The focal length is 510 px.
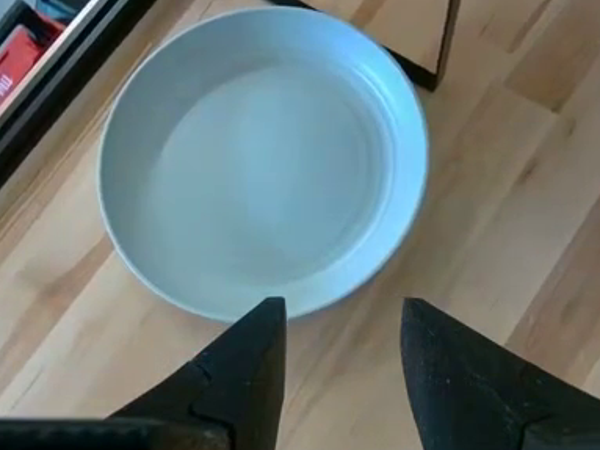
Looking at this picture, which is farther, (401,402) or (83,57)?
(83,57)

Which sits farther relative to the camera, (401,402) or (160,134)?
(160,134)

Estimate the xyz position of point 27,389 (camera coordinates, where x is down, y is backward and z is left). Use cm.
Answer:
(10.0, -30.7, 16.6)

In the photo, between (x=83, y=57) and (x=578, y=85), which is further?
(x=83, y=57)

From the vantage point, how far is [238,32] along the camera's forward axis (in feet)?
1.069

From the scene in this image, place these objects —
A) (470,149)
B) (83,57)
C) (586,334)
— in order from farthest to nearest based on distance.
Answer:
(83,57) → (470,149) → (586,334)

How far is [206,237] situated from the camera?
31.1 cm

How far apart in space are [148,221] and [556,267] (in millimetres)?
242

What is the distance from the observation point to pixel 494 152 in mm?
307

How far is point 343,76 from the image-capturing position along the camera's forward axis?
1.055 ft

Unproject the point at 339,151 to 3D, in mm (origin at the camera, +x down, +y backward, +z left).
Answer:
(-45, -316, -24)

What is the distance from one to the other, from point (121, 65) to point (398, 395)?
28.5 cm

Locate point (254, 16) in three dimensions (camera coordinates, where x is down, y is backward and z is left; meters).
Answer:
(-0.131, -0.321, 0.029)

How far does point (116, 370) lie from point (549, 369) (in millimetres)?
247

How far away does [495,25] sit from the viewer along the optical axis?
1.080 feet

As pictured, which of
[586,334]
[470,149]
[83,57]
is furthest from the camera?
[83,57]

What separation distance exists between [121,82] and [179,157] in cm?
7.7

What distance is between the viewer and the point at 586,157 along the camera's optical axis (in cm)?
29.9

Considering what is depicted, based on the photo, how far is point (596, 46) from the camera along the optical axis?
1.038 ft

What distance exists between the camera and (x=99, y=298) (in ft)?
1.036

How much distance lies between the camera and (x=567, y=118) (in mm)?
307

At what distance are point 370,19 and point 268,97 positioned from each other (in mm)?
88

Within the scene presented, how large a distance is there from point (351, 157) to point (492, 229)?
94 millimetres
